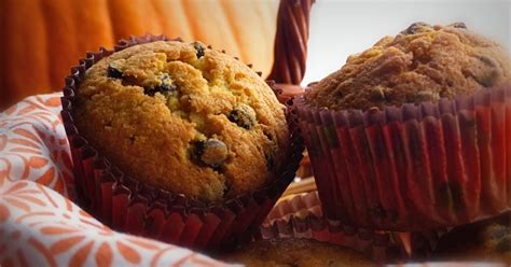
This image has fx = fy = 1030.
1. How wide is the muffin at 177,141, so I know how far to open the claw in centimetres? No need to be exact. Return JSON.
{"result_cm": 7}
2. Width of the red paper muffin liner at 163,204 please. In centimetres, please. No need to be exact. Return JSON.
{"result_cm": 6}
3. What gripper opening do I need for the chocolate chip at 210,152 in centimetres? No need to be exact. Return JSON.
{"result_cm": 1}
